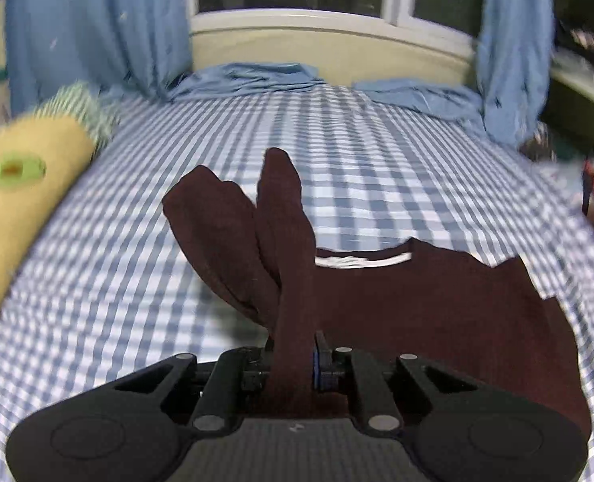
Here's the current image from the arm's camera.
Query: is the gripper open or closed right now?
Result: it looks closed, with some fabric pinched in it.
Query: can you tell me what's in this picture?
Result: a black gripper is over a bed with a checked sheet, with a dark brown piece of clothing laid out on it and a window behind.
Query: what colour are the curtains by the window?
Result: light blue
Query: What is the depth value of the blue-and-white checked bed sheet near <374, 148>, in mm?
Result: approx. 651 mm
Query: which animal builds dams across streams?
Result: a beaver
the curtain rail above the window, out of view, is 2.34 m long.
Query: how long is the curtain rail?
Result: the curtain rail is 2.34 m long.
